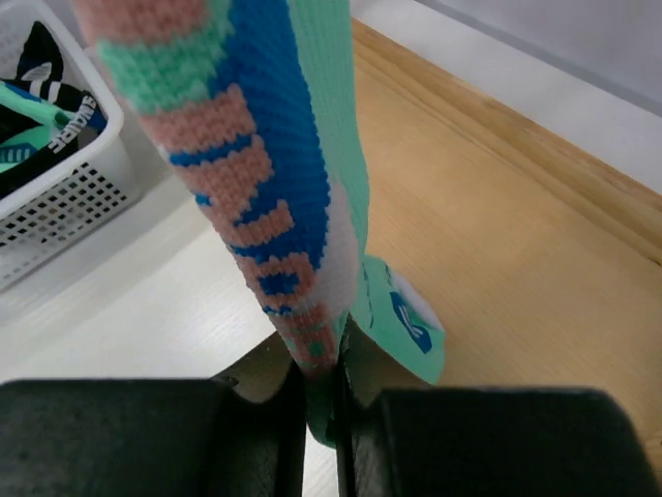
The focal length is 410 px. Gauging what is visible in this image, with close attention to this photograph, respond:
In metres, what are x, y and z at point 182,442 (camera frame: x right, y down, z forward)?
(-0.012, 0.015, 0.031)

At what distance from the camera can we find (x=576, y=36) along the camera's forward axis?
421 millimetres

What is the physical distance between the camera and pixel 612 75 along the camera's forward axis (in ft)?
1.36

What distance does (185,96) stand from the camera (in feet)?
0.15

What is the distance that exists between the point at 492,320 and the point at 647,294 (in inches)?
4.50

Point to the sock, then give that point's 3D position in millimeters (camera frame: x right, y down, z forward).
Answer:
[259,176], at (-10, -10, 55)

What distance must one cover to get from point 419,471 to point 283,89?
47mm

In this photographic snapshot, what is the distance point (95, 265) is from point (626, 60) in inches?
22.50

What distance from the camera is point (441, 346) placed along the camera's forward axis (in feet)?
0.99

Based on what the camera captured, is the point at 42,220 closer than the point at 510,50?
Yes

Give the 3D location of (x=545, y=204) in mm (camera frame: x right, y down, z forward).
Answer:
(187, -41, 350)

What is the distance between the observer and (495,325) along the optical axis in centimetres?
31.0

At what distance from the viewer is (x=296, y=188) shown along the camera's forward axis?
0.06 m

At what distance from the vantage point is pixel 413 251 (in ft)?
1.16

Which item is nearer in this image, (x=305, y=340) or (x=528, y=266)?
(x=305, y=340)

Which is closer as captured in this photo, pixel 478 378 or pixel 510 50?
pixel 478 378

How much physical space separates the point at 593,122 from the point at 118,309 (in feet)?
1.61

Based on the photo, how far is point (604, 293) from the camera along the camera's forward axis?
30.6 cm
